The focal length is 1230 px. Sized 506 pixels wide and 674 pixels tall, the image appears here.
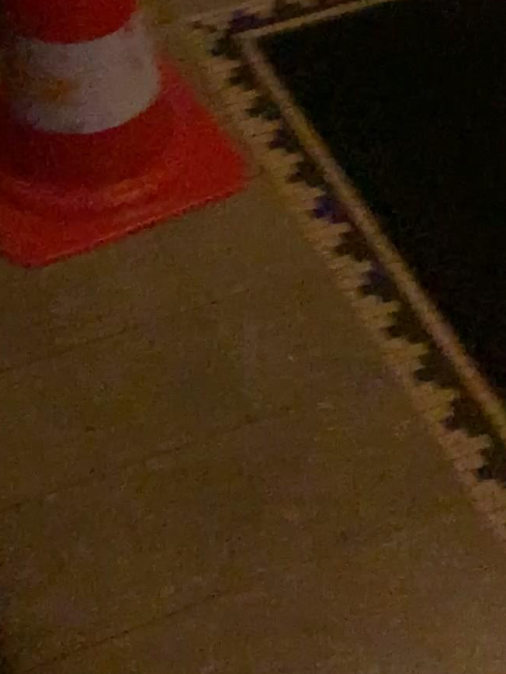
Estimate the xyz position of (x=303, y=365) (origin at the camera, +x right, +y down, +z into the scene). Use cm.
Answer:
(7, 4, 167)

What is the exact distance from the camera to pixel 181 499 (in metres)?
1.55

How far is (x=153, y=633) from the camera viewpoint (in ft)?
4.74

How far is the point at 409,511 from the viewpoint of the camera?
154 cm

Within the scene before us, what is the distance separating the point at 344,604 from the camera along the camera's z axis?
1471 millimetres

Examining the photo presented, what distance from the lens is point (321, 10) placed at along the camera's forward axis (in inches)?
83.5

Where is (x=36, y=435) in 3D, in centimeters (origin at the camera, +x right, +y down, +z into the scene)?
(-28, 13, 160)

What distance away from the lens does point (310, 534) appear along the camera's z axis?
4.99ft

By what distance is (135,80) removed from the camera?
175cm

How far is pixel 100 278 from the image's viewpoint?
1.76m

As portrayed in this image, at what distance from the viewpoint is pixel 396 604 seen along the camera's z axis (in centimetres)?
147

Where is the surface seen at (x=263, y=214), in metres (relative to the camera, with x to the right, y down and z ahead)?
(0.02, -0.18, 1.84)
